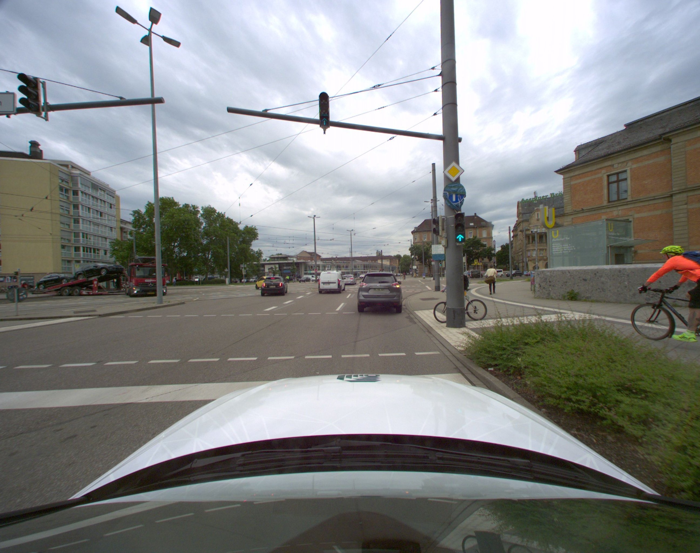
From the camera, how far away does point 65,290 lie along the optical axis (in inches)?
1105

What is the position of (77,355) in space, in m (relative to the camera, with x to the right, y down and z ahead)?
(-5.55, 1.58, 5.24)

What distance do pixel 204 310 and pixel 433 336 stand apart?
10.7 meters

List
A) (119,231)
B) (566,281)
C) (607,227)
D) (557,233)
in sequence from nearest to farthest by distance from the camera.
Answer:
(566,281) < (607,227) < (557,233) < (119,231)

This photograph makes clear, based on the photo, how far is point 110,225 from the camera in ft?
197

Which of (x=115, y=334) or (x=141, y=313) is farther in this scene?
(x=141, y=313)

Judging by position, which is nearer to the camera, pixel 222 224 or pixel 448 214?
pixel 448 214

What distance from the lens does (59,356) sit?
516 cm

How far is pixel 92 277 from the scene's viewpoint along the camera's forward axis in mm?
27886

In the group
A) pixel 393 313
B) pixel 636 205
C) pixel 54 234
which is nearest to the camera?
pixel 393 313

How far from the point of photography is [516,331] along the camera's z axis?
441cm

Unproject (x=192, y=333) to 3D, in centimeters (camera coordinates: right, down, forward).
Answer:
(-437, 156, 706)

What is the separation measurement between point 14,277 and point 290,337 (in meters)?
68.6

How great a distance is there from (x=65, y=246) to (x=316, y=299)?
202 ft

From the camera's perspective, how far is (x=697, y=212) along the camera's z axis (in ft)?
59.8

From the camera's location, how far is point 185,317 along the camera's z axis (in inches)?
393

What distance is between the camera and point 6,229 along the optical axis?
146ft

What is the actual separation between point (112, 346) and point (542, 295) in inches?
617

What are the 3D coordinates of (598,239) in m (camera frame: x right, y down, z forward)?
(15.28, -2.16, 16.44)

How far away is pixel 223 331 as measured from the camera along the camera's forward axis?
740 cm

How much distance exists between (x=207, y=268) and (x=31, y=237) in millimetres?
27855

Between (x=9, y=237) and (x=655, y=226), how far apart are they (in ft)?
282

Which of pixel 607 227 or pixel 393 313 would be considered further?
pixel 607 227
